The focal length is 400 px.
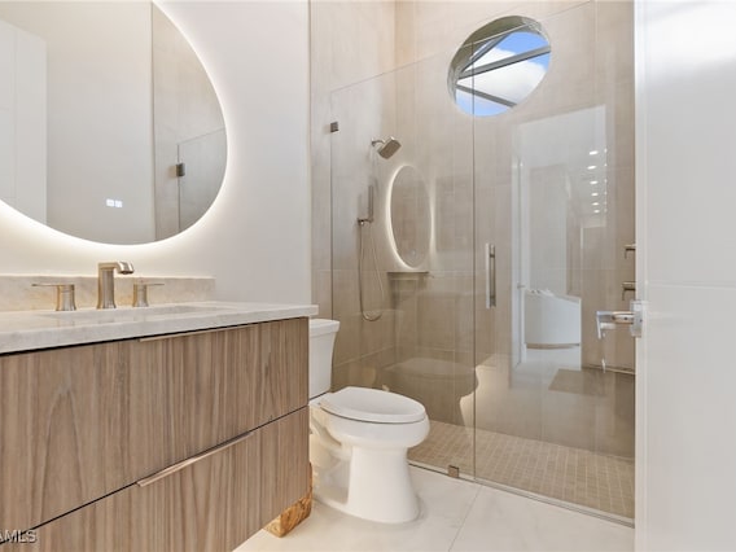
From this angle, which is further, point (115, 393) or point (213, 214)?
point (213, 214)

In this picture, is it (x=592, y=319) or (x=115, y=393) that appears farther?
(x=592, y=319)

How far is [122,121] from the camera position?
4.56ft

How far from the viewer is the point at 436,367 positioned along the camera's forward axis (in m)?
2.34

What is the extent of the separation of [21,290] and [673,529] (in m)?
1.49

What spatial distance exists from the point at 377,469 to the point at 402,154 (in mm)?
1685

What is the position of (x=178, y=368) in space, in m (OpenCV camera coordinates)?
(-0.41, 0.20, 0.87)

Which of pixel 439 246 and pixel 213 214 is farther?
pixel 439 246

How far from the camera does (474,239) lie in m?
2.20

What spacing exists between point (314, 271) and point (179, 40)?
1190 millimetres

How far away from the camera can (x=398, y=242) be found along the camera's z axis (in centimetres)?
237

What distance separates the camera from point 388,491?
1.58 metres

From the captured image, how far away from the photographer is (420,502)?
1.73 m

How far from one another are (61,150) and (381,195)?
1.57m

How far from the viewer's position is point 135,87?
143 centimetres

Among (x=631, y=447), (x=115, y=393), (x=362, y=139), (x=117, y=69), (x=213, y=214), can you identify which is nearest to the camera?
(x=115, y=393)

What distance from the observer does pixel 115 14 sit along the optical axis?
4.50ft

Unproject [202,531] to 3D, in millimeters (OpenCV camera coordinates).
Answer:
(-383, 593, 924)

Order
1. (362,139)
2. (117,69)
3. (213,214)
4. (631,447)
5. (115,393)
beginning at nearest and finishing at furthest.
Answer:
(115,393) → (117,69) → (213,214) → (631,447) → (362,139)

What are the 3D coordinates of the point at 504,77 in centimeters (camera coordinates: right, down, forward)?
(78, -114, 231)

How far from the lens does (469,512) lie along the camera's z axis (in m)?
1.67

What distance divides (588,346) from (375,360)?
1148mm

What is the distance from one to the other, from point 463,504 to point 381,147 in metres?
1.93
